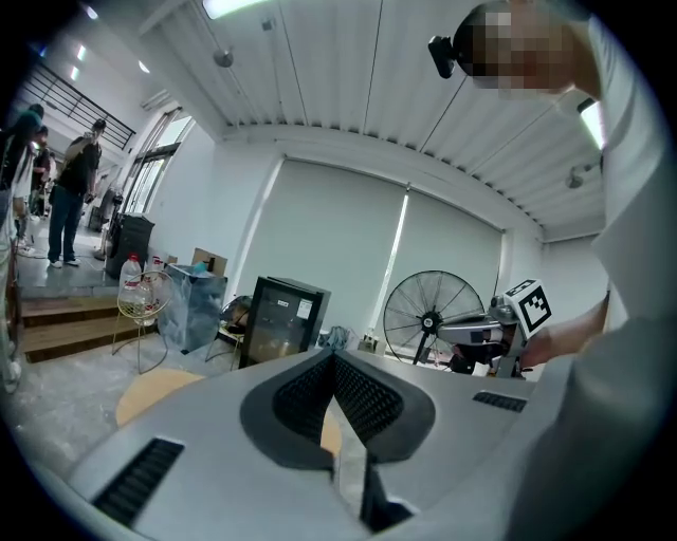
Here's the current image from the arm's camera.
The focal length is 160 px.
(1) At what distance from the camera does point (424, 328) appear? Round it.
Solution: 1.1 m
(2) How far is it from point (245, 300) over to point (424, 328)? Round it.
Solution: 1.6 m
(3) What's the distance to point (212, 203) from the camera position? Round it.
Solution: 1.7 m
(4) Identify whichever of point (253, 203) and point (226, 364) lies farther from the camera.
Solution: Point (253, 203)
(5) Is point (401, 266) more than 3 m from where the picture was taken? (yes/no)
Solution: No
